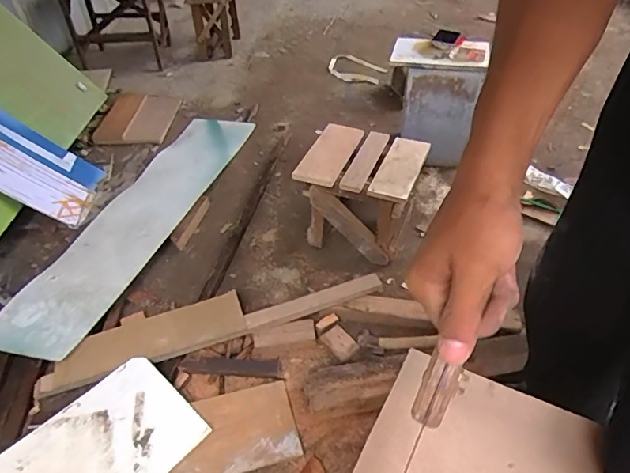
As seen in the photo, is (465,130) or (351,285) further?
(465,130)

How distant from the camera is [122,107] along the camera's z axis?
2.138m

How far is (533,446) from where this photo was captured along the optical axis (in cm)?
44.0

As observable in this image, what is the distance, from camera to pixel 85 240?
4.666ft

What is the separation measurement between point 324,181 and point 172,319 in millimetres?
517

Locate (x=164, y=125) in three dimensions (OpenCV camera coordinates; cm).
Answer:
(-63.4, -46.9, 204.8)

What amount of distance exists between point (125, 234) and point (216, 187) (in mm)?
370

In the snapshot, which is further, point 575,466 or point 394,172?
point 394,172

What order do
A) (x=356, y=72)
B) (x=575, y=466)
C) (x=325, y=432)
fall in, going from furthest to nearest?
(x=356, y=72), (x=325, y=432), (x=575, y=466)

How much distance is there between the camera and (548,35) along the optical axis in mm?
342

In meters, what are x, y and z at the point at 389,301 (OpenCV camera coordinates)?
(0.187, 0.164, 1.228)

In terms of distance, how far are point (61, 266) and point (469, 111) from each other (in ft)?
4.486

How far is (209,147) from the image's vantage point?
1877 millimetres

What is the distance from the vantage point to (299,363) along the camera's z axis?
1148 millimetres

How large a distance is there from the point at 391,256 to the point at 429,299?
3.554ft

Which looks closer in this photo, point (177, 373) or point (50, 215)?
point (177, 373)

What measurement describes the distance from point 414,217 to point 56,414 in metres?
1.087

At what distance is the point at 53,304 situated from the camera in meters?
1.206

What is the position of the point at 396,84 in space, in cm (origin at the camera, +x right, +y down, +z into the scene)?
(38.1, -71.2, 228.4)

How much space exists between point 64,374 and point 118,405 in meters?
0.153

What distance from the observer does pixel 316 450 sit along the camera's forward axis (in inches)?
39.31

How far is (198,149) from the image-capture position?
1869mm

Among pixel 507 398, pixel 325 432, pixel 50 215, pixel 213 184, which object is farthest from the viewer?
pixel 213 184
